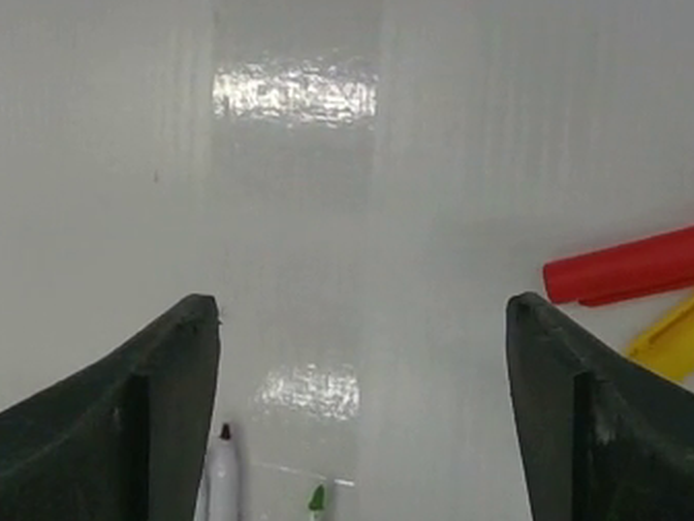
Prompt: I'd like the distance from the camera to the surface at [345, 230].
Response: Roughly 22.0 cm from the viewpoint.

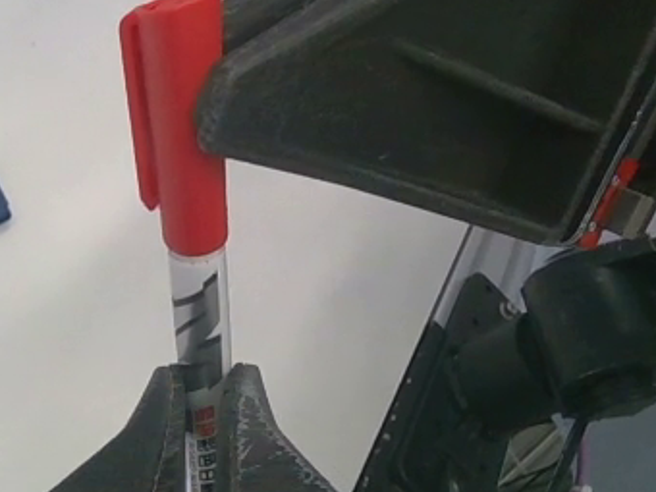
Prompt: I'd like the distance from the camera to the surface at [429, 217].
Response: Roughly 58.8 cm from the viewpoint.

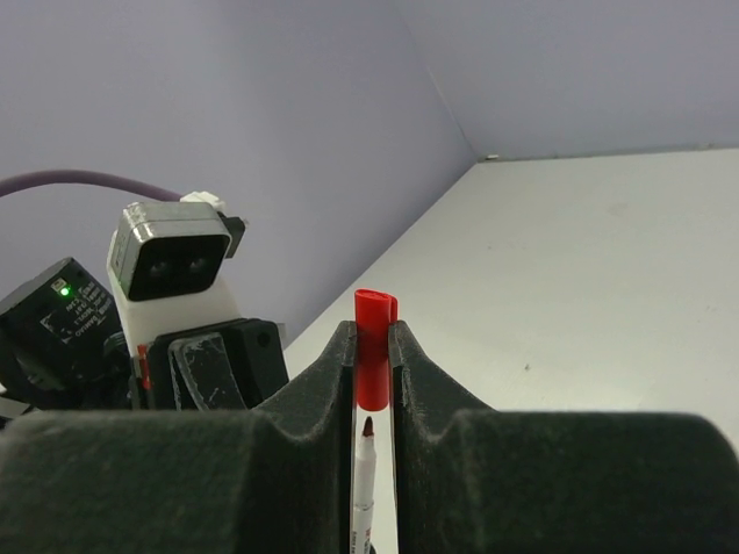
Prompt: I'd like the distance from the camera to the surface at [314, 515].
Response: Roughly 6.1 cm from the viewpoint.

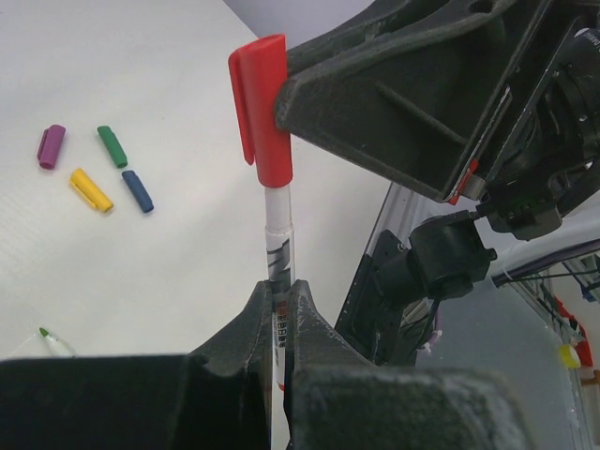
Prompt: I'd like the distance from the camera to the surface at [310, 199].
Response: Roughly 49.9 cm from the viewpoint.

